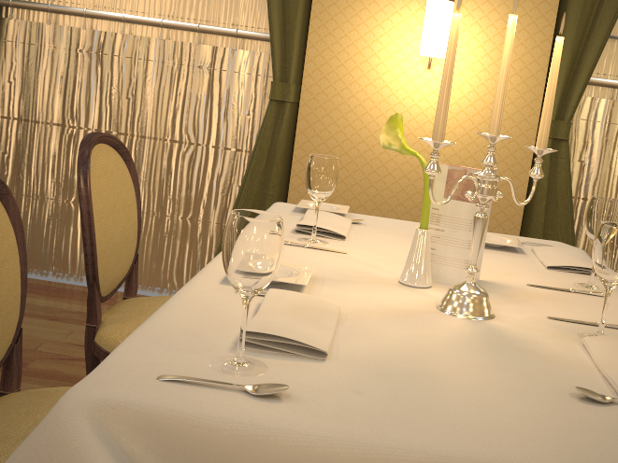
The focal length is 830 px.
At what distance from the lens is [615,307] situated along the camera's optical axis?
6.17ft

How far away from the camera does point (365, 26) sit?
12.1 feet

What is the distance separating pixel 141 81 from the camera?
13.2 ft

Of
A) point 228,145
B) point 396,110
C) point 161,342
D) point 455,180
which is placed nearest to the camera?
point 161,342

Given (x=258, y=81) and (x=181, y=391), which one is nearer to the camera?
(x=181, y=391)

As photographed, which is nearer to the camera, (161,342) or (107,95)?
(161,342)

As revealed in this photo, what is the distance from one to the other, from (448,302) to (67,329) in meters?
2.28

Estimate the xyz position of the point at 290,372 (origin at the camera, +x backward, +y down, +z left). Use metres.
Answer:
(-1.23, 0.21, 0.03)

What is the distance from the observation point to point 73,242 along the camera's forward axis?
4.20 m

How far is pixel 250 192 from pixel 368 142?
607 millimetres

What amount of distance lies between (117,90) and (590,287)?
2.71m

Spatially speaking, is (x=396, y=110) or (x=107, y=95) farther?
(x=107, y=95)

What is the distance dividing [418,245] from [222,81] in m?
2.37

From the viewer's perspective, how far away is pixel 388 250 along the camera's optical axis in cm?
220

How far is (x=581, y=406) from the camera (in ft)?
4.04

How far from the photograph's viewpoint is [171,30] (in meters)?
4.01

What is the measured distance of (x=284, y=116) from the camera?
3.81 metres

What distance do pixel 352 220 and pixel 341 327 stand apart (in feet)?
3.60

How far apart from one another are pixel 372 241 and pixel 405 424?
123 centimetres

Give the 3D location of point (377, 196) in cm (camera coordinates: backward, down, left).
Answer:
(-381, -16, -32)

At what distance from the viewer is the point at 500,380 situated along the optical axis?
4.27 feet

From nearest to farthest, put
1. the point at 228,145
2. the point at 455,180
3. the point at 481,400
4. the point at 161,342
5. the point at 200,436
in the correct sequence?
the point at 200,436 → the point at 481,400 → the point at 161,342 → the point at 455,180 → the point at 228,145

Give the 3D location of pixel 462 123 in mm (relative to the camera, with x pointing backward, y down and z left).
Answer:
(-3711, -489, -694)
